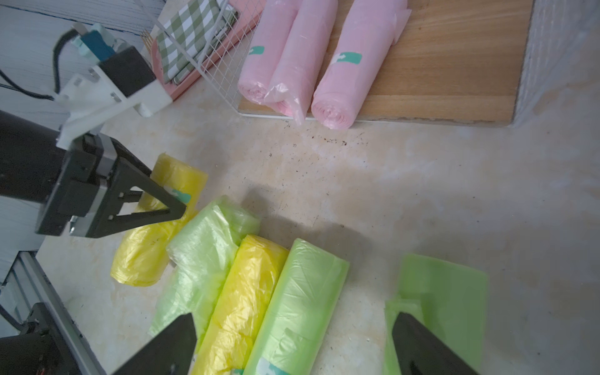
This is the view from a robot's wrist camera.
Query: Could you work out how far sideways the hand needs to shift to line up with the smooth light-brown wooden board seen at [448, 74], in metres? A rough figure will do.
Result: right by 0.14 m
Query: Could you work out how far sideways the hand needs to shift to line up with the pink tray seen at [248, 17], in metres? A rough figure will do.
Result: left by 0.08 m
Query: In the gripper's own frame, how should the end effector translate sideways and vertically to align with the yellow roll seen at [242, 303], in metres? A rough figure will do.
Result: left by 0.05 m / down by 0.06 m
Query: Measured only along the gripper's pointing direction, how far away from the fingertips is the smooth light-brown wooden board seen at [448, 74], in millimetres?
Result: about 154 mm
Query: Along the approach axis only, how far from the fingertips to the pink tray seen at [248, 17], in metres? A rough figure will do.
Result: about 0.38 m
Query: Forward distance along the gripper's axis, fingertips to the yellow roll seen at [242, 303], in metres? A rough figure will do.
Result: about 0.06 m
